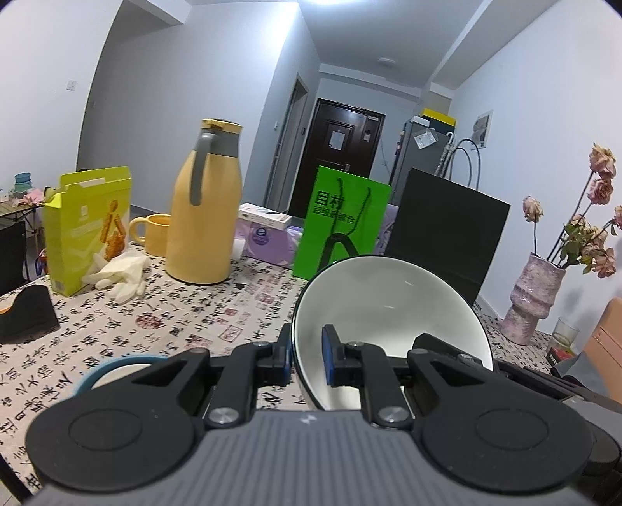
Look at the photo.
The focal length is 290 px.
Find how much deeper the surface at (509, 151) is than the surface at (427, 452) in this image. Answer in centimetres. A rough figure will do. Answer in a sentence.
The distance from the camera to the surface at (509, 151) exceeds that to the surface at (427, 452) by 152 cm.

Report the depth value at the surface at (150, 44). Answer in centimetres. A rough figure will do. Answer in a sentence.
The camera is separated from the surface at (150, 44) by 255 cm.

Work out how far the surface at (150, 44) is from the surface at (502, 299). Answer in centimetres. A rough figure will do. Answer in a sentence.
In the real scene, the surface at (150, 44) and the surface at (502, 299) are separated by 450 cm, point to point.

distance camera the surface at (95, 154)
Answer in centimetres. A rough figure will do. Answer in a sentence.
The estimated depth of the surface at (95, 154) from the camera is 304 cm.

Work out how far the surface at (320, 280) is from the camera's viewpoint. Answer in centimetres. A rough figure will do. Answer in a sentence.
Relative to the camera, the surface at (320, 280) sits at a depth of 16 cm.

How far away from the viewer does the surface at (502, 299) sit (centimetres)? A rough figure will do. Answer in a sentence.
Judging by eye, the surface at (502, 299) is 134 cm from the camera.

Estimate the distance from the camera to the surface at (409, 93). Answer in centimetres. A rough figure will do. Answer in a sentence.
The estimated depth of the surface at (409, 93) from the camera is 418 cm.

